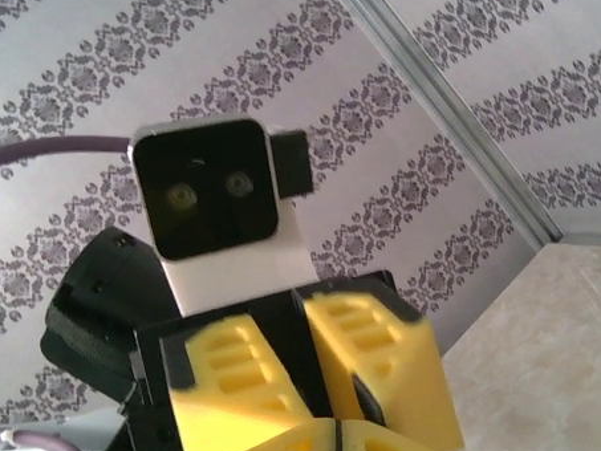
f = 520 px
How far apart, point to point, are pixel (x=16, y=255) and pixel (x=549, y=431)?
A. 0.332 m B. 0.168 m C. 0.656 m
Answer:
C
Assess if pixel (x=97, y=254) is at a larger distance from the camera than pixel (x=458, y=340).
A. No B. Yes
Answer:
A
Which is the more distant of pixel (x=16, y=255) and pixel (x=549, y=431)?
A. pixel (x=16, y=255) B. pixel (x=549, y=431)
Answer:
A
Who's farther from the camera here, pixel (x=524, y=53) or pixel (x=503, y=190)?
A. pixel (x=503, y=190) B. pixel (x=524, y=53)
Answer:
A
